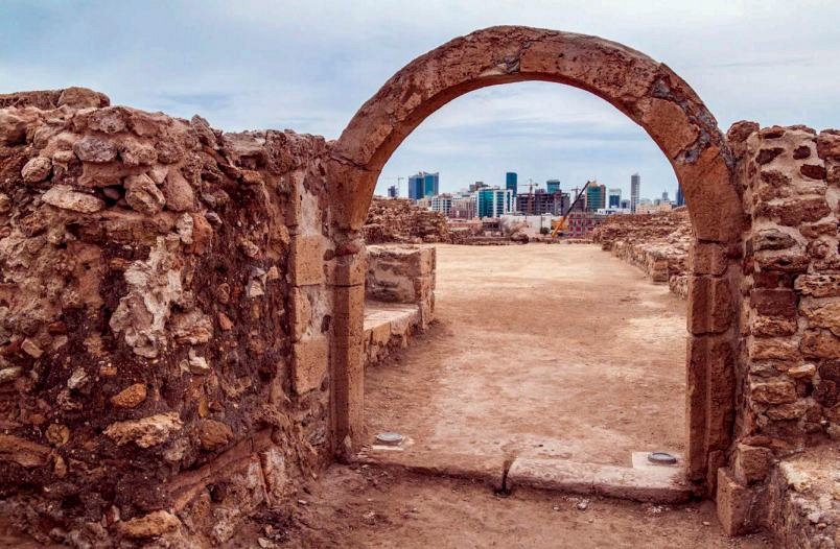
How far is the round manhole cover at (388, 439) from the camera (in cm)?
513.3
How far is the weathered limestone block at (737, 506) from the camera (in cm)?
375.2
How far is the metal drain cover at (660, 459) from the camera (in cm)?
474.0
